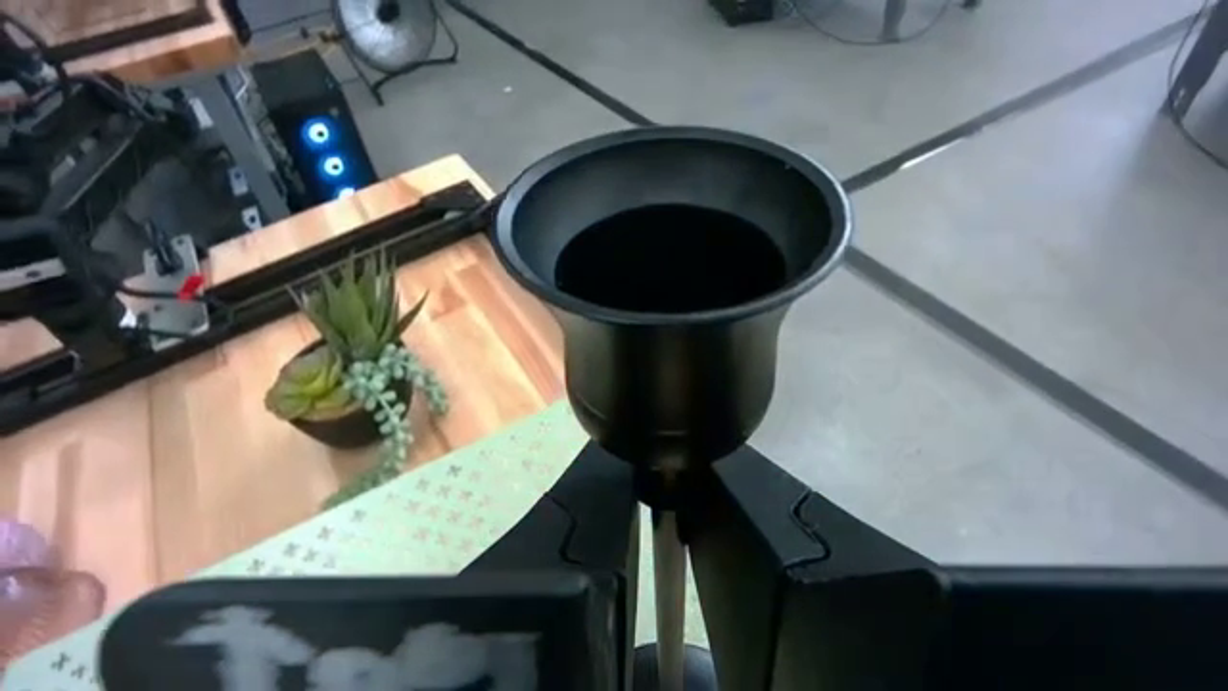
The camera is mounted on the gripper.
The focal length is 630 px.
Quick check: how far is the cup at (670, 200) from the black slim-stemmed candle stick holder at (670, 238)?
0.6 centimetres.
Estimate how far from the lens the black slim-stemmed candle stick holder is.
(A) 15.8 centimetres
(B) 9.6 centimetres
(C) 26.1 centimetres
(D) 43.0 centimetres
(B) 9.6 centimetres
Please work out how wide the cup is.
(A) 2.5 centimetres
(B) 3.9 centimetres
(B) 3.9 centimetres
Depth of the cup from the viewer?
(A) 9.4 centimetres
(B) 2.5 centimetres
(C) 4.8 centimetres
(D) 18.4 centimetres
(A) 9.4 centimetres
